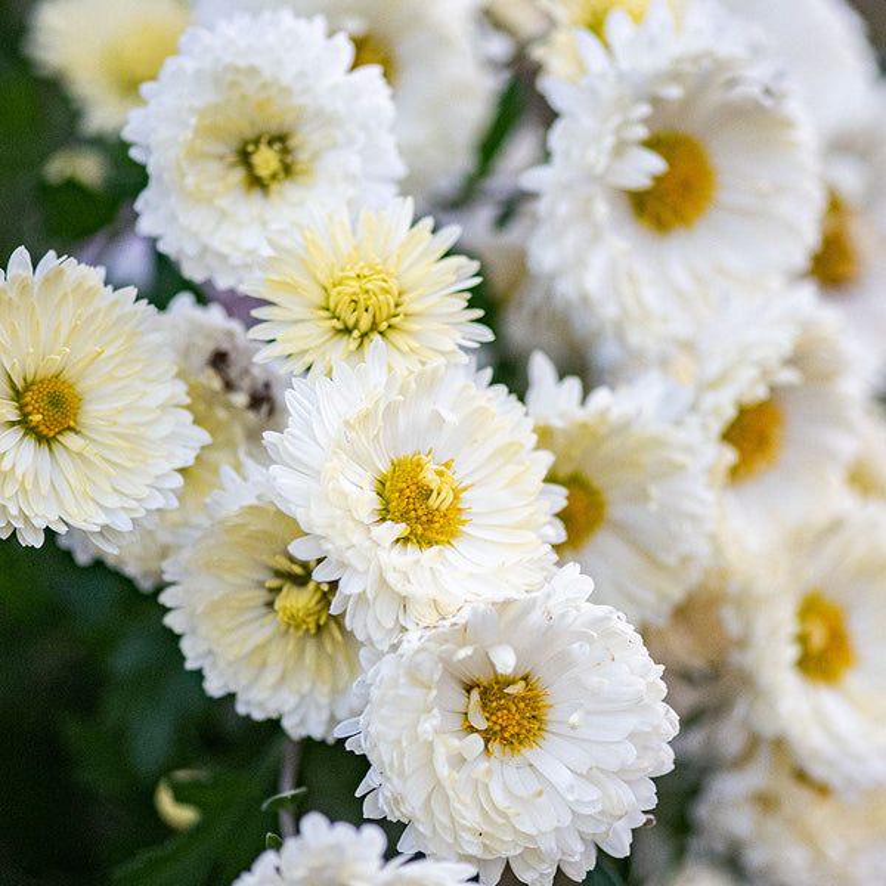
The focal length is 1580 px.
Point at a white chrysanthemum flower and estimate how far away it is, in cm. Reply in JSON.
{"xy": [414, 492], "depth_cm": 20.6}
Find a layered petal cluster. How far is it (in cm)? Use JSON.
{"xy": [256, 139], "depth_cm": 23.3}
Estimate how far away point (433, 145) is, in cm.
29.8
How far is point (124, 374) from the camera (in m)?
0.214
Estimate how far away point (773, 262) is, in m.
0.287
